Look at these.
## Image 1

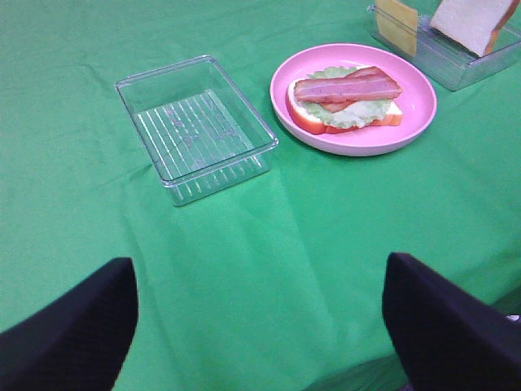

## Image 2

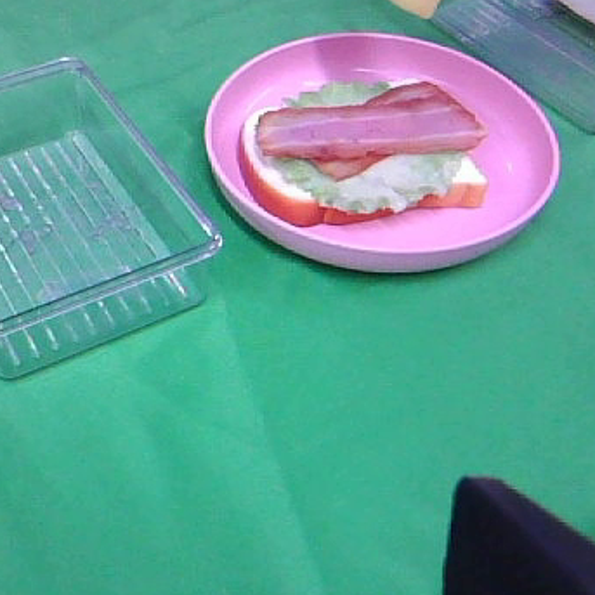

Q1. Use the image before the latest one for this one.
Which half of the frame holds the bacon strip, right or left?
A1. right

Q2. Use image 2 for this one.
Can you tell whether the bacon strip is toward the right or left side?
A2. right

